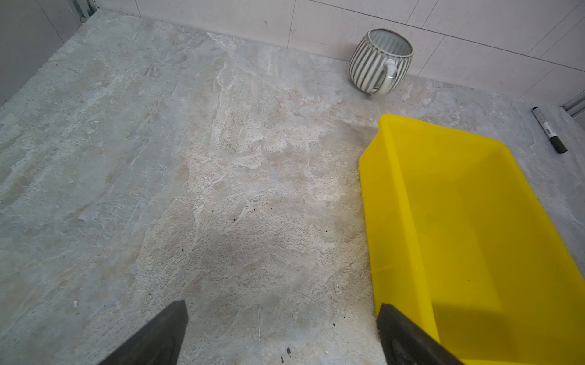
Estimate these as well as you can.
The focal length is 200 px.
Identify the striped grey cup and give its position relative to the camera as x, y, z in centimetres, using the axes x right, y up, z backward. (14.8, 18.9, -32.0)
